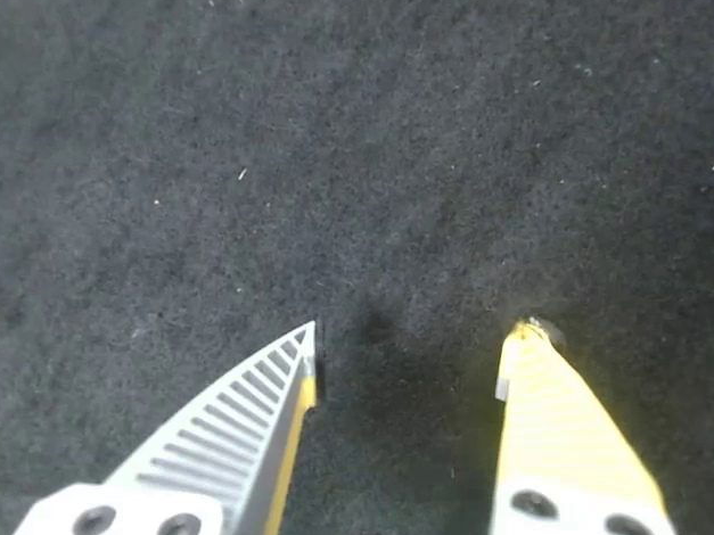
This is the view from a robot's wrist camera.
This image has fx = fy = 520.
What's the spatial distance between the spot at pixel column 508, row 319 and the spot at pixel column 631, row 202, in centimeters?
around 4.3 cm
Would the spot at pixel column 50, row 179 be farther from the viewpoint than the spot at pixel column 268, row 397?
yes
How far into the scene is the spot at pixel column 631, row 202, counting from the camera, in centimeters?
around 13.2 cm
